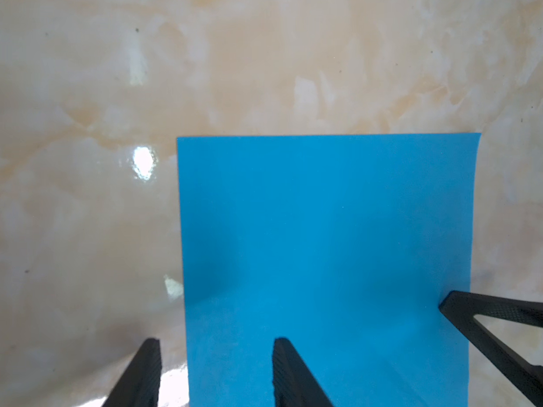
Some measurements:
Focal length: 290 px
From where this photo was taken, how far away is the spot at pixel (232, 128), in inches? That's 4.3 in.
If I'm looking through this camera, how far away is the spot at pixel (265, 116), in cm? About 11.7 cm.
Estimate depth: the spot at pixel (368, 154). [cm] Around 15.1 cm.
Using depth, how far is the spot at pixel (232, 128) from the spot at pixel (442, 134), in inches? My estimate is 5.3 in.
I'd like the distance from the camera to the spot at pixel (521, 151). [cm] Looks like 24.0 cm.
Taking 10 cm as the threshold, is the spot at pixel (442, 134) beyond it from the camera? Yes.
